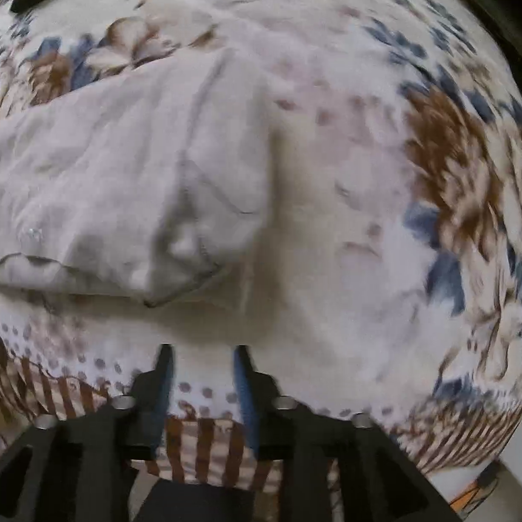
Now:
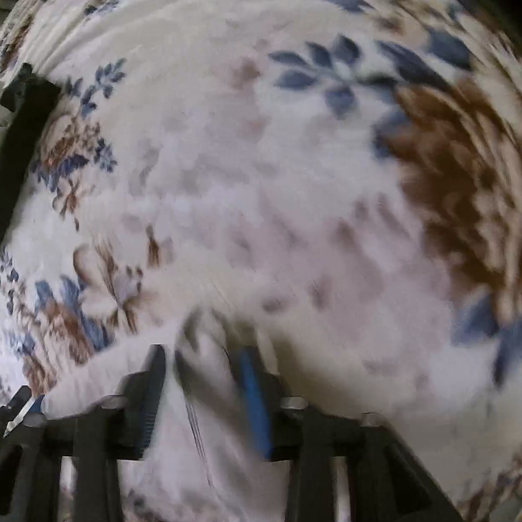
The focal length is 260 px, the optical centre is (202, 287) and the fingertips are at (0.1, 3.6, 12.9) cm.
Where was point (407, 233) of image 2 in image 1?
[397, 133]
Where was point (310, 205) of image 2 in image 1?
[344, 77]
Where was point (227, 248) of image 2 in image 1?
[272, 60]
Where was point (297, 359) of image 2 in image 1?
[286, 149]
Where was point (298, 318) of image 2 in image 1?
[301, 121]
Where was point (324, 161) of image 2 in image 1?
[366, 69]
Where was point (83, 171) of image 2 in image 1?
out of view
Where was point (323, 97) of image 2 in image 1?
[388, 51]
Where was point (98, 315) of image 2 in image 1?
[101, 65]
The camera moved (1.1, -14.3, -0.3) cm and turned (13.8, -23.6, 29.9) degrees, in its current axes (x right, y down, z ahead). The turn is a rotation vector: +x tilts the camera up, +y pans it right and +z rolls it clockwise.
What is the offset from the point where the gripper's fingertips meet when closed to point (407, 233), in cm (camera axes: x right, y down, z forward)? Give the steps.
Same point in image 1: (397, 133)
Lens distortion: too large to triangulate
Depth ≈ 11.6 cm
Right of the camera ≈ 12.2 cm
Down from the camera ≈ -3.2 cm
Offset = (right, down, depth) - fingertips = (12.2, -3.2, 11.6) - (0.1, 3.6, 12.9) = (12.1, -6.8, -1.3) cm
If I closed now, would that point be between the fingertips? no
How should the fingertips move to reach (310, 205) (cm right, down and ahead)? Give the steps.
Same point in image 1: (344, 77)
Lens distortion: too large to triangulate
Depth ≈ 14.3 cm
Right of the camera ≈ 6.6 cm
Down from the camera ≈ -5.0 cm
Offset = (right, down, depth) - fingertips = (6.6, -5.0, 14.3) - (0.1, 3.6, 12.9) = (6.5, -8.6, 1.4) cm
If I closed now, would that point be between the fingertips? no
